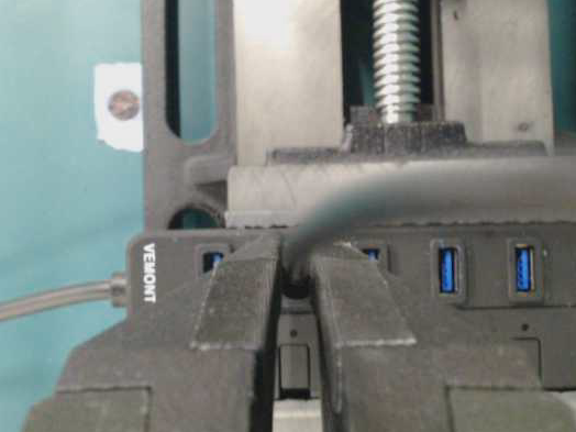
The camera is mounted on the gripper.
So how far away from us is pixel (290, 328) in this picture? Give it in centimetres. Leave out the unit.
18.9
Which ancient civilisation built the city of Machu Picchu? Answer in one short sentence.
The Inca built Machu Picchu.
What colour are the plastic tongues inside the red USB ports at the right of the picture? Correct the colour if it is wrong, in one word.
Blue
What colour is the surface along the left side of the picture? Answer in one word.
Teal
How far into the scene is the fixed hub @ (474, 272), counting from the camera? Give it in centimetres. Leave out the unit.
19.1
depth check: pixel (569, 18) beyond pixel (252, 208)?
yes
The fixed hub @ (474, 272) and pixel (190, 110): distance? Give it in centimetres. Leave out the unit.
11.2
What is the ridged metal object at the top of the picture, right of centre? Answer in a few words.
A threaded metal screw
